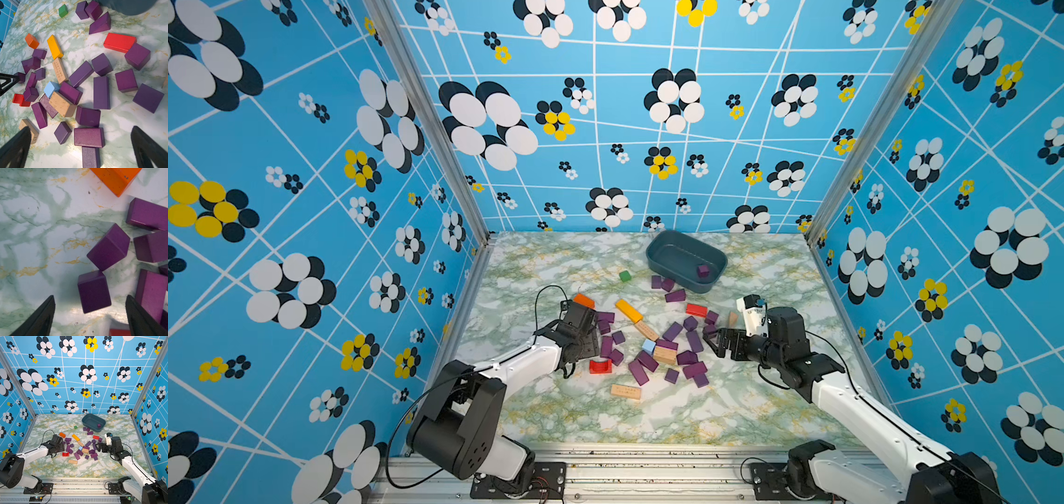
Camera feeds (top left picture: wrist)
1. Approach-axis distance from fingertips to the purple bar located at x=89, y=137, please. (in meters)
0.059
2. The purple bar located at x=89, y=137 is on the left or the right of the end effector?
right
